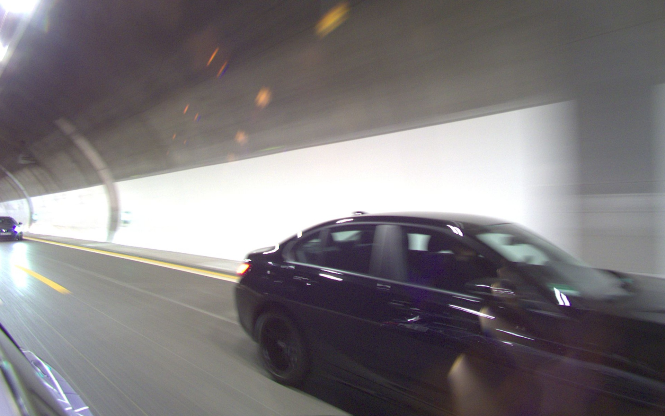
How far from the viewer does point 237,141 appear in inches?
397

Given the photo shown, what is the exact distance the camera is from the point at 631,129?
4.68 metres

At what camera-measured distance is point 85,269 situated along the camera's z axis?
31.1 ft

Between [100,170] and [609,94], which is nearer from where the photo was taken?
[609,94]

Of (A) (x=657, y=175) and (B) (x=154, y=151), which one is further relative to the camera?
(B) (x=154, y=151)

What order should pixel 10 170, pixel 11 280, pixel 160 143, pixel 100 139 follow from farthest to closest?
pixel 10 170, pixel 100 139, pixel 160 143, pixel 11 280

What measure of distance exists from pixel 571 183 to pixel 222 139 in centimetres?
881

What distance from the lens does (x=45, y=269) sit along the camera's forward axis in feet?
31.5

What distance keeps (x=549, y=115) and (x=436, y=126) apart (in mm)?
1774

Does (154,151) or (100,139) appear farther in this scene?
(100,139)

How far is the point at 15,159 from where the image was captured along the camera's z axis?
2503 cm

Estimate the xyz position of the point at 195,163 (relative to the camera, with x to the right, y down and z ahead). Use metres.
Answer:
(-4.56, -1.47, 11.99)

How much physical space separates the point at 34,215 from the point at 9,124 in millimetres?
13977

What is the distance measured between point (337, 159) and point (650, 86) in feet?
17.6

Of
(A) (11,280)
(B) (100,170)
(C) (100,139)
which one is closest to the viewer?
(A) (11,280)

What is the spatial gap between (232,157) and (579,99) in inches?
338

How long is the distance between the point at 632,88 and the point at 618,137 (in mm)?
624

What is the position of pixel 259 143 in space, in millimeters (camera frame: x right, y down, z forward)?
(-1845, -1697, 9464)

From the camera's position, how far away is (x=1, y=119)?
19.2 m

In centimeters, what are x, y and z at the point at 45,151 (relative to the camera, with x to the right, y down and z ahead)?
(-1665, -319, 2043)

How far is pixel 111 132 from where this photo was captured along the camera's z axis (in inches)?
571

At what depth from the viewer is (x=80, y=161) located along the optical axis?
1842 centimetres

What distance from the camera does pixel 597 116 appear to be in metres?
4.91
